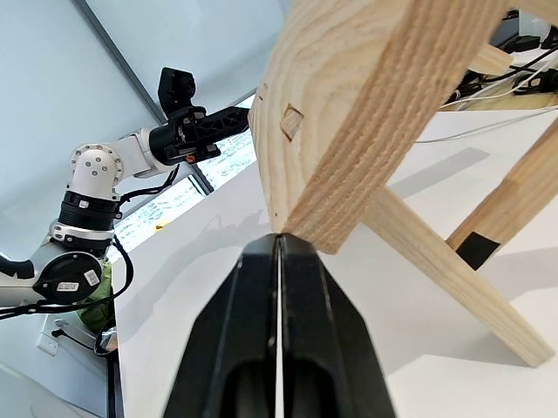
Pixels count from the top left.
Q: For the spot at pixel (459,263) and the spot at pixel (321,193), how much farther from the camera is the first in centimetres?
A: about 4.1 cm
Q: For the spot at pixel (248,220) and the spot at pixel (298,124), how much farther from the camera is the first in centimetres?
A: about 40.8 cm
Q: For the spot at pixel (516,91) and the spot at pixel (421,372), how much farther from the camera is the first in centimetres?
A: about 25.1 cm
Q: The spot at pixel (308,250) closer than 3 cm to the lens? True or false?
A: false
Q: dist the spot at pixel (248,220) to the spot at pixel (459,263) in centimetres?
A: about 41.5 cm
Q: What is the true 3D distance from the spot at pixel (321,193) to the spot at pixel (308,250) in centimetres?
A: about 2.5 cm
